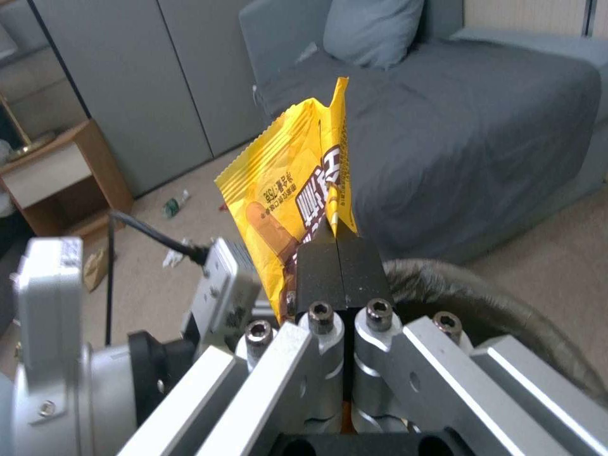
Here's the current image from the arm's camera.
Operator: the depth at the surface at <287, 68>?
Robot: 164.6 centimeters from the camera.
Operator: the depth at the grey pillow at <370, 29>?
Robot: 118.8 centimeters from the camera.
Operator: the depth at the surface at <517, 246>?
Robot: 83.9 centimeters from the camera.
